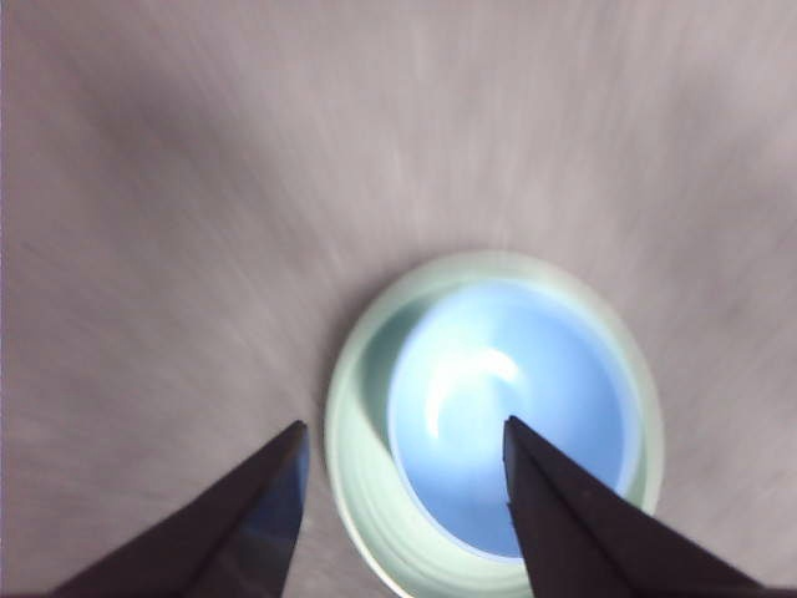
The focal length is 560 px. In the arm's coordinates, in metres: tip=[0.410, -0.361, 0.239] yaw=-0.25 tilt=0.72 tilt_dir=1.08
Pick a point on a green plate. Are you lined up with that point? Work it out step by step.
Green plate: at (421, 566)
Going straight down, the gripper lands at: (335, 472)
Error right in the picture ~ 0.050 m
Error up in the picture ~ -0.047 m
Picture right, in the arm's axes = (cos(yaw), sin(yaw)) = (cos(-0.25), sin(-0.25)) = (0.969, -0.247)
Picture up, in the arm's axes = (-sin(yaw), cos(yaw)) = (0.247, 0.969)
Move = error right * picture right + error up * picture up = 0.050 * (0.969, -0.247) + (-0.047) * (0.247, 0.969) = (0.037, -0.058) m
Goal = tip + move = (0.410, -0.361) + (0.037, -0.058) = (0.447, -0.419) m
Length of the move = sqrt(0.037**2 + (-0.058)**2) = 0.069 m
Lined up (within 0.02 m)? 0.069 >= 0.02, so no
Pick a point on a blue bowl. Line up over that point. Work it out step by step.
Blue bowl: at (502, 349)
Going straight down, the gripper lands at: (335, 472)
Error right in the picture ~ 0.101 m
Error up in the picture ~ 0.074 m
Picture right, in the arm's axes = (cos(yaw), sin(yaw)) = (cos(-0.25), sin(-0.25)) = (0.969, -0.247)
Picture up, in the arm's axes = (-sin(yaw), cos(yaw)) = (0.247, 0.969)
Move = error right * picture right + error up * picture up = 0.101 * (0.969, -0.247) + 0.074 * (0.247, 0.969) = (0.116, 0.047) m
Goal = tip + move = (0.410, -0.361) + (0.116, 0.047) = (0.526, -0.314) m
Length of the move = sqrt(0.116**2 + 0.047**2) = 0.125 m
Already lined up (within 0.02 m)? 0.125 >= 0.02, so no
